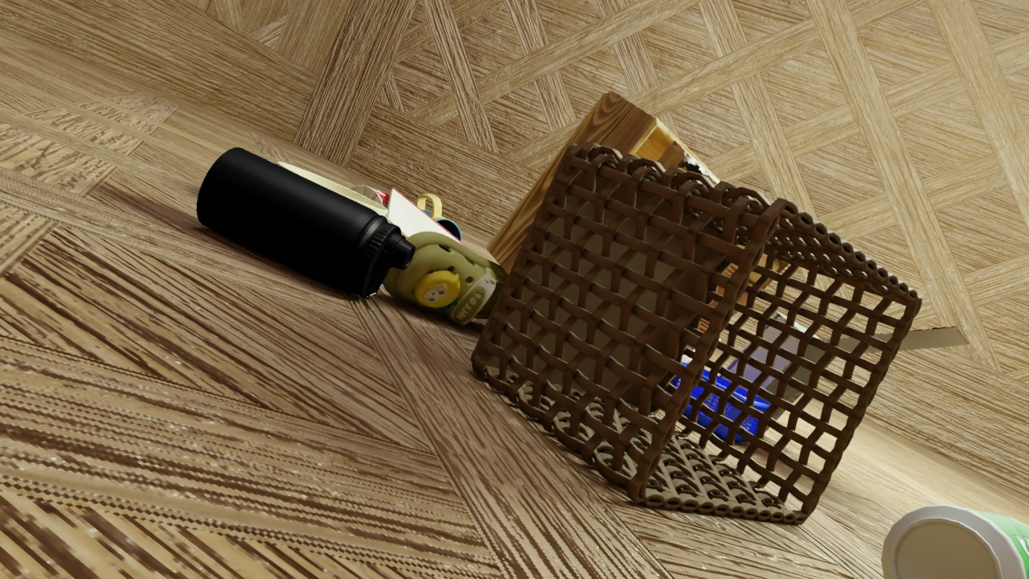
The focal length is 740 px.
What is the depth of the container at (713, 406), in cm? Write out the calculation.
Opposite edges: (672, 379), (757, 428)
True span across the view ≈ 12.3 cm
Span in pixels = √((757 - 672)² + (428 - 379)²) = 98 px
Depth = focal length × true span / span in pixels = 740 × 12.3 / 98 = 92.9 cm
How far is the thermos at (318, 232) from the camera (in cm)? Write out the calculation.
Opposite edges: (206, 174), (404, 268)
True span across the view ≈ 21.4 cm
Span in pixels = √((404 - 206)² + (268 - 174)²) = 219 px
Depth = focal length × true span / span in pixels = 740 × 21.4 / 219 = 72.3 cm
